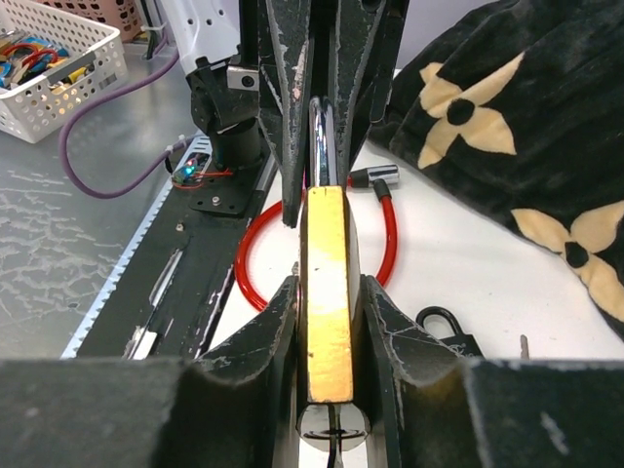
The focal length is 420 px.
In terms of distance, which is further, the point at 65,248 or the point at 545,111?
the point at 65,248

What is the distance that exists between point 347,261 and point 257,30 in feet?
0.48

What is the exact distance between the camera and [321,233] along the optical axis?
0.323ft

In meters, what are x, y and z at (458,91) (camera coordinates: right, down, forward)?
(0.164, -0.160, 0.460)

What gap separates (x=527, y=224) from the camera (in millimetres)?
456

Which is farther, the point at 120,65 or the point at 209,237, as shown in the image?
the point at 120,65

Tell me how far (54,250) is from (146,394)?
53.4cm

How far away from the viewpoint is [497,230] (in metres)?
0.48

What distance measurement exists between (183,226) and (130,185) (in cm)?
9.7

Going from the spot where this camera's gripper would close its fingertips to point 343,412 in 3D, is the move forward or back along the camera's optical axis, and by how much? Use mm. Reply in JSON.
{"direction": "back", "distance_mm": 66}

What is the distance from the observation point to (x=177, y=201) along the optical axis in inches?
20.87

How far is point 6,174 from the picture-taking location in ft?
1.91

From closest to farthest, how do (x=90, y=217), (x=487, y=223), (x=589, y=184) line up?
(x=589, y=184), (x=487, y=223), (x=90, y=217)

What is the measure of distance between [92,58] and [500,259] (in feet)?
2.04

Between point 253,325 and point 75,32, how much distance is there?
0.79m

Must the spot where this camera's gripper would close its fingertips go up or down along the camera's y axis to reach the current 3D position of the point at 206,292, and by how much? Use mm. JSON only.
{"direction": "down", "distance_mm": 43}

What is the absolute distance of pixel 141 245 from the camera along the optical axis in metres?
0.49

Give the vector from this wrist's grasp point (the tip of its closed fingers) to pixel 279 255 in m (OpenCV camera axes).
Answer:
(-0.043, 0.007, 0.325)

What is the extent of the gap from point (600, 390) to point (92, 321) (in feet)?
1.55

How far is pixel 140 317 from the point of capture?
430mm

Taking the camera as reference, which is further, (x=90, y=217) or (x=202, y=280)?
(x=90, y=217)

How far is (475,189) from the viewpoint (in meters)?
0.49

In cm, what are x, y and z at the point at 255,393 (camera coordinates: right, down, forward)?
(-0.8, 2.3, 6.2)

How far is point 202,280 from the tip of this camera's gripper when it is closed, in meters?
0.33

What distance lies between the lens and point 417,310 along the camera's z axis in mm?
421

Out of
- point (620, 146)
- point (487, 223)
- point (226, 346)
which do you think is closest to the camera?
point (226, 346)

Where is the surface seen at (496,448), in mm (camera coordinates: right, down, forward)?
(16, 18, 34)
